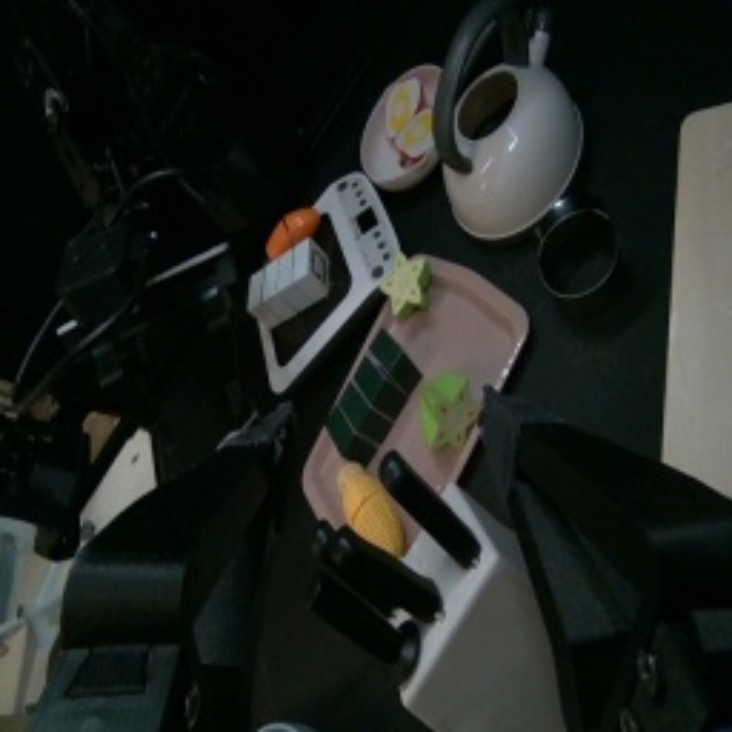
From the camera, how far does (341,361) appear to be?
48.0cm

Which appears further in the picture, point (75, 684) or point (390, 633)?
point (390, 633)

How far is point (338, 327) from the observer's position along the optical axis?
457mm

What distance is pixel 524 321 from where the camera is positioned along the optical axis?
0.356m

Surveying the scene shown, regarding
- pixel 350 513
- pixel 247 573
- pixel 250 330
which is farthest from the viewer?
pixel 250 330

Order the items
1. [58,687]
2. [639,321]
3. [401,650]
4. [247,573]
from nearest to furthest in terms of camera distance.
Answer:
[58,687]
[247,573]
[401,650]
[639,321]

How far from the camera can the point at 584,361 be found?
0.327m

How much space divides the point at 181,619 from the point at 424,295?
0.367 meters

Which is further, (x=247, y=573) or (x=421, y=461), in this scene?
(x=421, y=461)

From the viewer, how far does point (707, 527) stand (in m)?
0.072

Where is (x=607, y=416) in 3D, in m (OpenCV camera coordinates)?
(0.166, 0.025, 0.307)

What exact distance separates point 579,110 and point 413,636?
1.181ft

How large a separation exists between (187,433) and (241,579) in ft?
1.863

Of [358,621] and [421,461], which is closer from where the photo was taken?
[358,621]

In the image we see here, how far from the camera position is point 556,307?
353 millimetres

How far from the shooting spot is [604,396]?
1.022ft

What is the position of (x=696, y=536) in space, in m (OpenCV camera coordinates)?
(0.053, 0.020, 0.072)

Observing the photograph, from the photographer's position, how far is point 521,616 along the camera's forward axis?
20.1 cm

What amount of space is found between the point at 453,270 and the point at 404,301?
0.163 ft

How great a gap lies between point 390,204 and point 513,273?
0.579 feet

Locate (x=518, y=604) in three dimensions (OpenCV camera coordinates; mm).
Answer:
(69, 80, 201)

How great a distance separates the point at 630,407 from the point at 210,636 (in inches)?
11.45

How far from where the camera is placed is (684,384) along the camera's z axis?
0.631 ft
